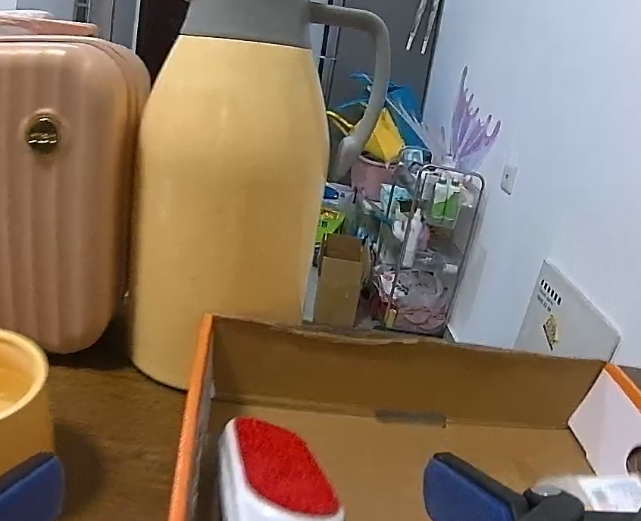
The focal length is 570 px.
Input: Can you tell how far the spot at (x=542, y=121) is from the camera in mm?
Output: 1616 mm
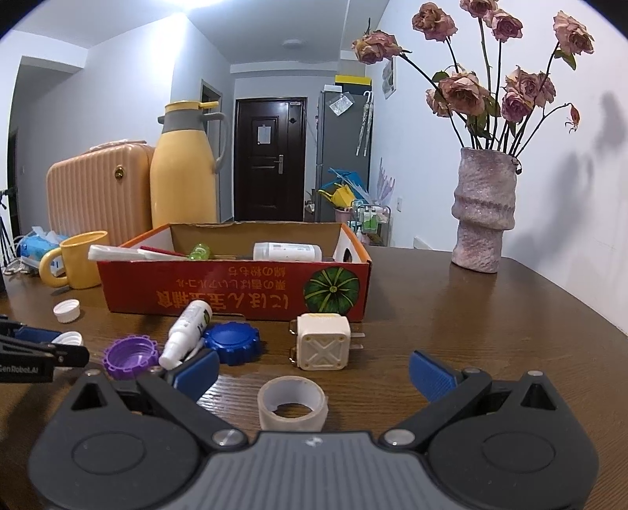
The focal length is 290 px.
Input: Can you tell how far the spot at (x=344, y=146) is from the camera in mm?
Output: 2801 mm
